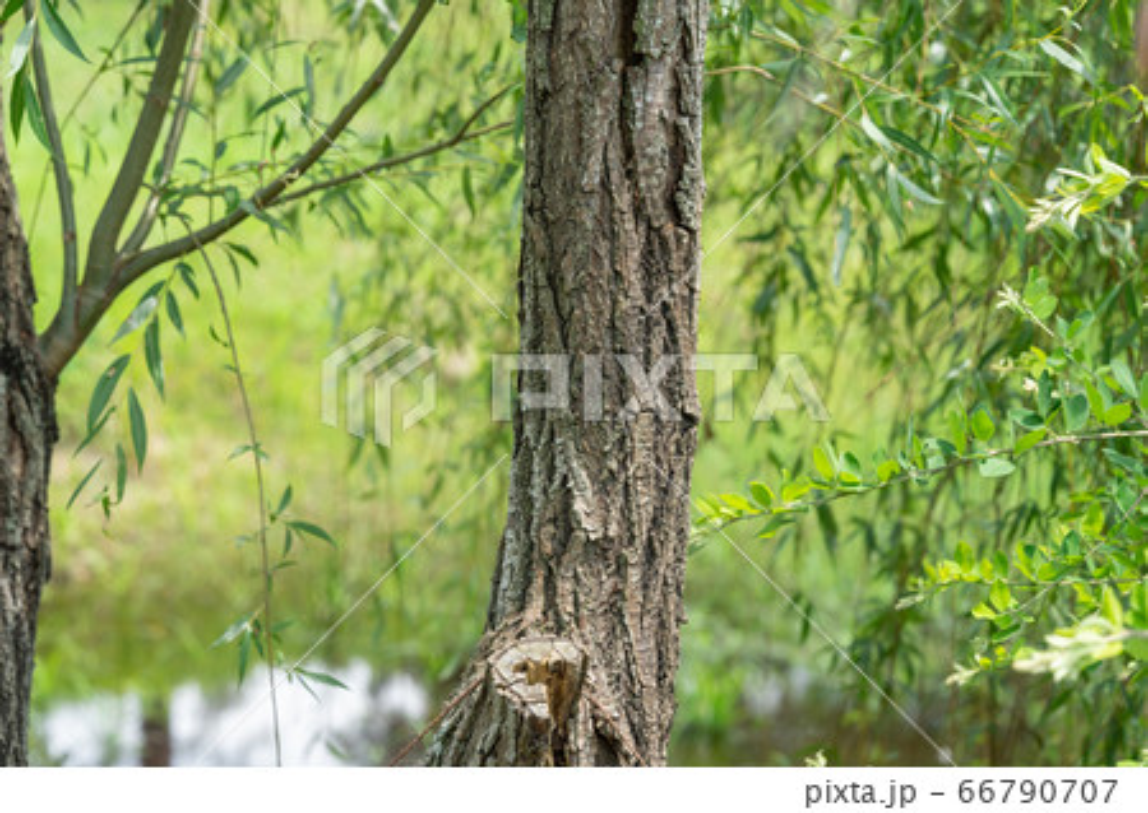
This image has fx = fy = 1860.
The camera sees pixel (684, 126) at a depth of 5.5 ft.
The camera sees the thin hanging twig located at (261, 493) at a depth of 6.5 ft.
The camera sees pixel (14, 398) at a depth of 6.4 ft.
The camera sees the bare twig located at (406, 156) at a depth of 6.8 ft.
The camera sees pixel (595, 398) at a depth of 5.4 ft.
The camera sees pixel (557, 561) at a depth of 5.5 ft.
